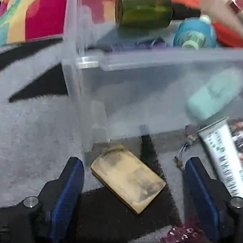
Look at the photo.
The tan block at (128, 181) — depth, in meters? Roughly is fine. 0.11 m.
